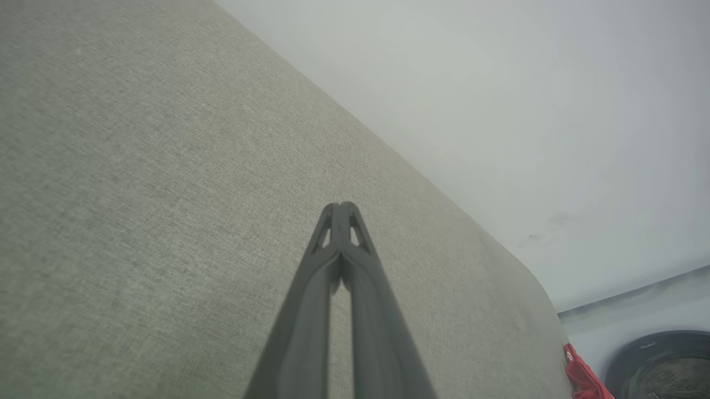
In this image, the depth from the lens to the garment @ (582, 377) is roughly 0.419 metres.
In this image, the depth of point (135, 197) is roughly 0.158 metres.
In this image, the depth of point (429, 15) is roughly 0.515 metres.
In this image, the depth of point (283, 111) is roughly 0.308 metres.
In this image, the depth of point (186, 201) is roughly 0.176 metres.
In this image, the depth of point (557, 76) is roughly 0.557 metres.
